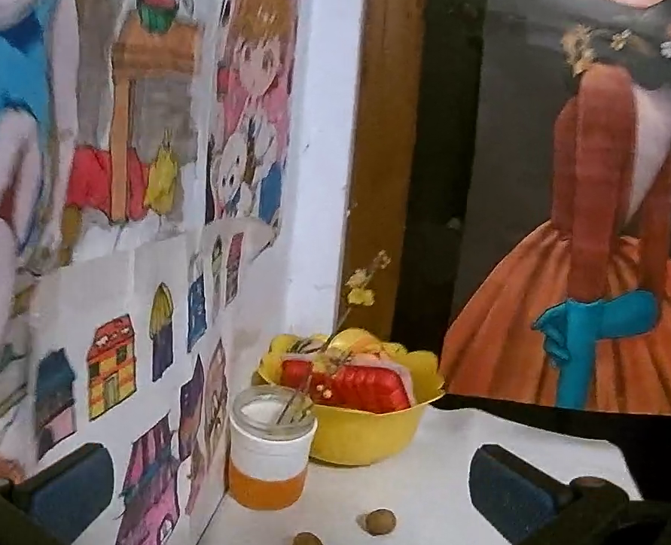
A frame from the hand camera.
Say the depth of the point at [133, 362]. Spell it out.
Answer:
Twenty-nine centimetres
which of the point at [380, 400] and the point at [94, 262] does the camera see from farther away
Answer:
The point at [380, 400]
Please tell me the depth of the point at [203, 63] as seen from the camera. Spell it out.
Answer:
Thirty-six centimetres
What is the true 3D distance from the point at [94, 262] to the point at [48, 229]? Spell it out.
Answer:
Four centimetres
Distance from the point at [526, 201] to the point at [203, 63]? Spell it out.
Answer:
Seventy centimetres
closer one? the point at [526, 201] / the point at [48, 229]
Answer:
The point at [48, 229]
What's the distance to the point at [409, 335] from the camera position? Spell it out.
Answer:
One hundred centimetres
